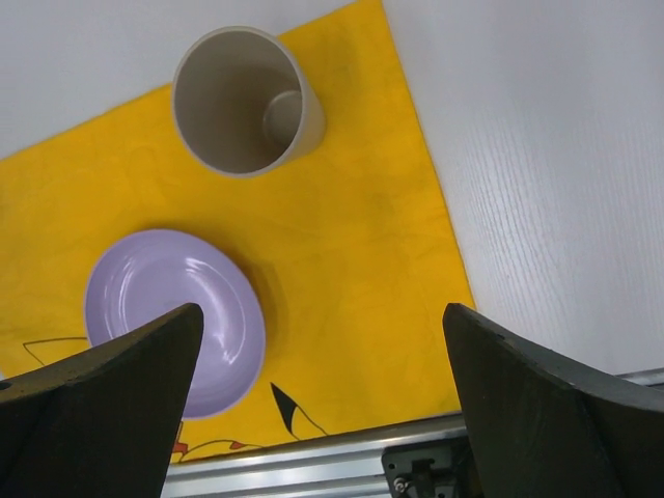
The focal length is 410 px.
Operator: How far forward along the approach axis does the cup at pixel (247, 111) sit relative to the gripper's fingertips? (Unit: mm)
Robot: ~227 mm
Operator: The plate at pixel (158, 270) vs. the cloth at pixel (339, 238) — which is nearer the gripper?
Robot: The cloth
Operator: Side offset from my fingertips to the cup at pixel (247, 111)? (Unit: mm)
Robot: Left by 66 mm
